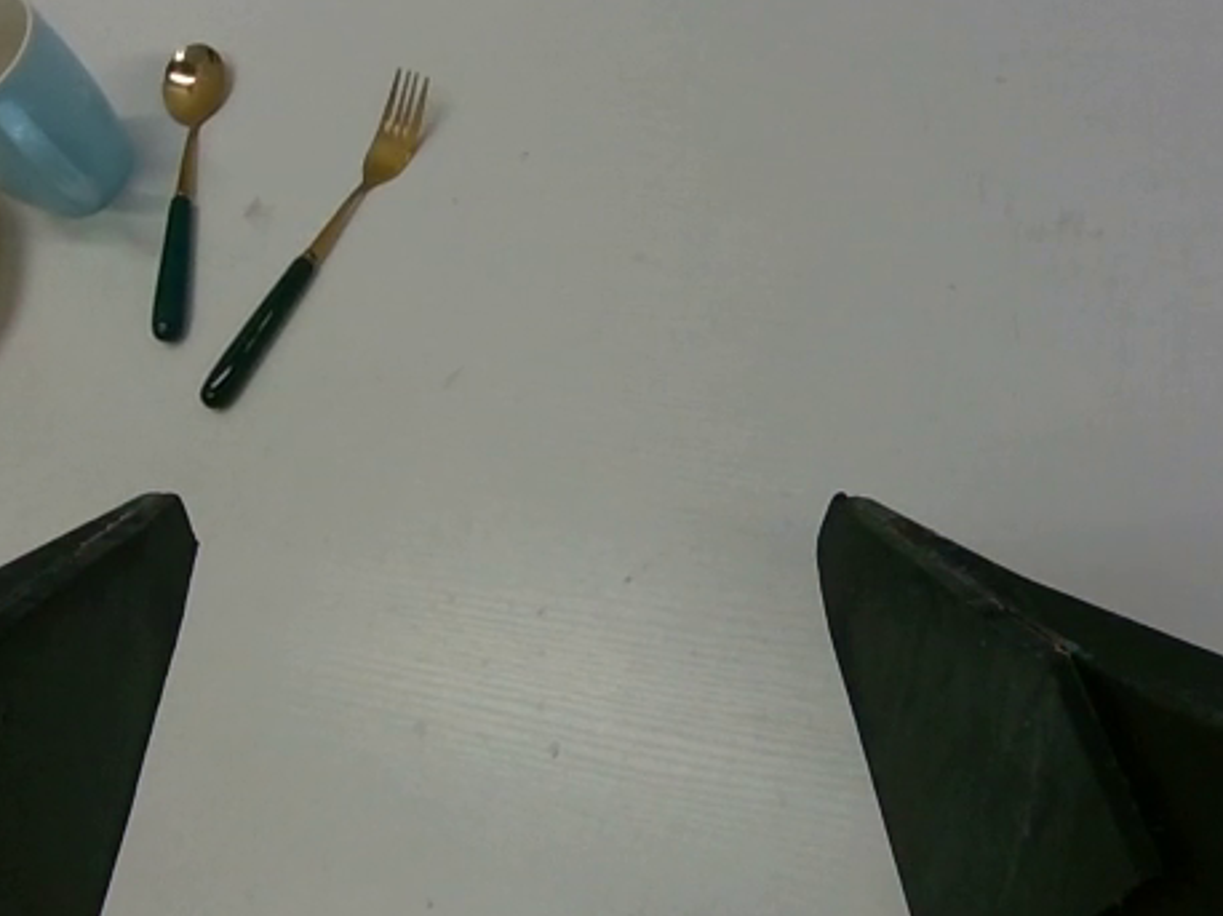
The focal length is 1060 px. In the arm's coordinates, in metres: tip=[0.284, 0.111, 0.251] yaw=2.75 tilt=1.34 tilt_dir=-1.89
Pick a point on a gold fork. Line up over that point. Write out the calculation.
Gold fork: pixel (391, 150)
Spot straight below the gripper: (710, 746)
Error right in the image ≈ -0.131 m
Error up in the image ≈ 0.284 m
Image right, in the arm's axes = (cos(yaw), sin(yaw)) = (cos(2.75), sin(2.75)) = (-0.924, 0.382)
Image up, in the arm's axes = (-sin(yaw), cos(yaw)) = (-0.382, -0.924)
Move = error right · image right + error up · image up = -0.131 · (-0.924, 0.382) + 0.284 · (-0.382, -0.924) = (0.013, -0.312) m
New position = tip + move = (0.284, 0.111) + (0.013, -0.312) = (0.297, -0.201) m
Distance to move = √(0.013² + (-0.312)²) = 0.312 m
Already lined up (within 0.02 m)? 0.312 ≥ 0.02, so no
